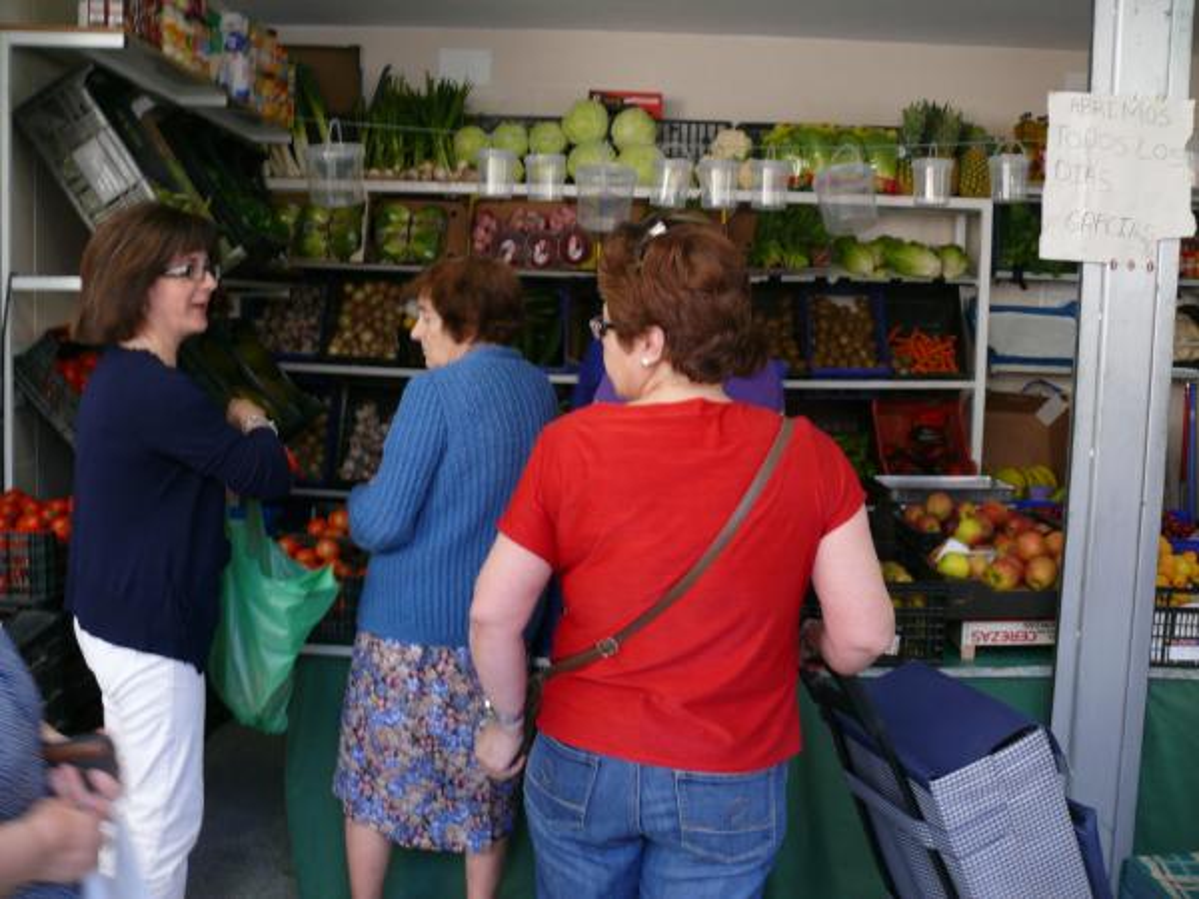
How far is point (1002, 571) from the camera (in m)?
3.320
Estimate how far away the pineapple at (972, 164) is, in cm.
623.0
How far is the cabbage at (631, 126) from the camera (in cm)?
616.4
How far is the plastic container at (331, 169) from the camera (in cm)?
462.1
